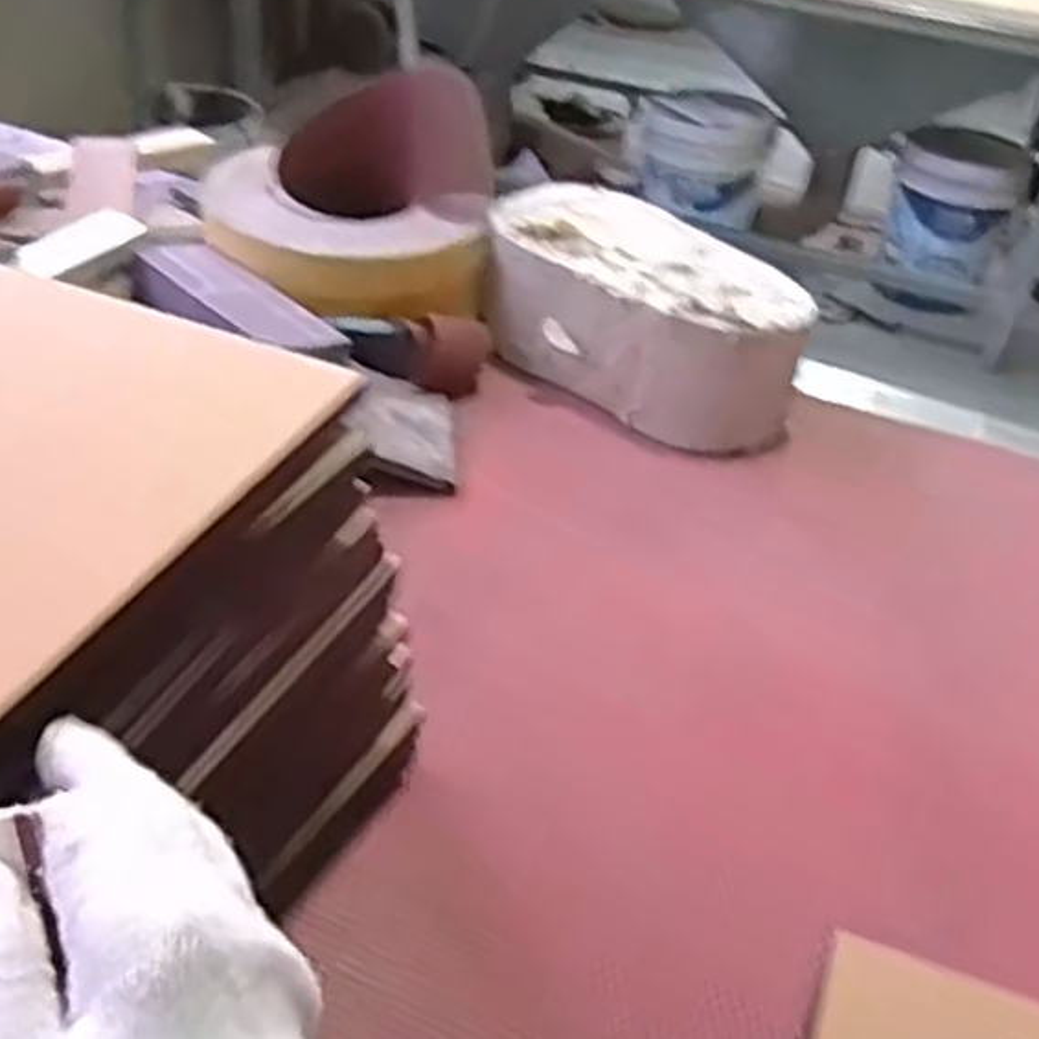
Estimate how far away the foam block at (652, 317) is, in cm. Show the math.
Opposite edges: (491, 239), (792, 393)
Actual span ≈ 29.3 cm
Apparent span = sqrt((792 - 491)^2 + (393 - 239)^2) = 338 px
Focal length ≈ 1190 px
Distance from the camera = focal length * actual span / apparent span = 1190 * 29.3 / 338 = 103.2 cm
